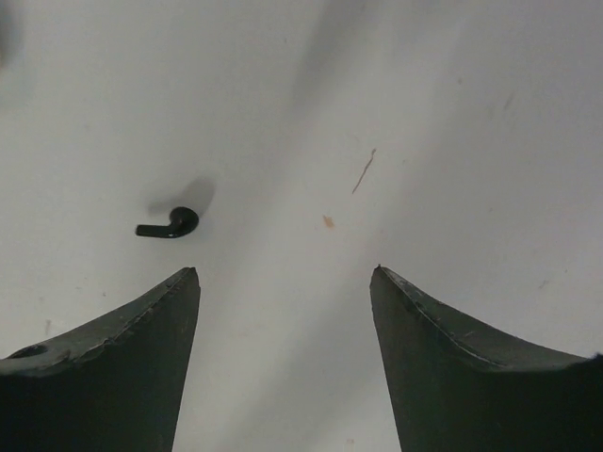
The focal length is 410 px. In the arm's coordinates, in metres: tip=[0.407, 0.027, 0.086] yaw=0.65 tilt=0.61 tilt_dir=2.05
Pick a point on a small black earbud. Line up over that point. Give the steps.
Small black earbud: pixel (184, 218)
Going straight down, the gripper lands at: (269, 221)
Offset right in the image ≈ -0.044 m
Offset up in the image ≈ 0.005 m
Image right, in the arm's axes = (cos(yaw), sin(yaw)) = (cos(0.65), sin(0.65)) = (0.796, 0.605)
Image up, in the arm's axes = (-sin(yaw), cos(yaw)) = (-0.605, 0.796)
Move = offset right × image right + offset up × image up = -0.044 × (0.796, 0.605) + 0.005 × (-0.605, 0.796) = (-0.038, -0.023) m
New position = tip + move = (0.407, 0.027) + (-0.038, -0.023) = (0.369, 0.004) m
Distance to move = √((-0.038)² + (-0.023)²) = 0.044 m
Lined up to begin with (within 0.02 m)? 0.044 ≥ 0.02, so no
